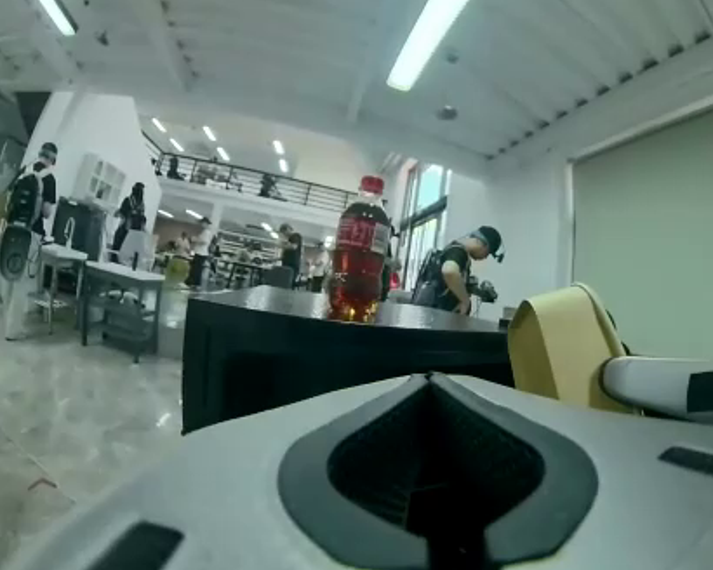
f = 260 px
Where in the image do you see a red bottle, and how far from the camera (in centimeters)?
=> (x=360, y=251), 27.7 centimetres
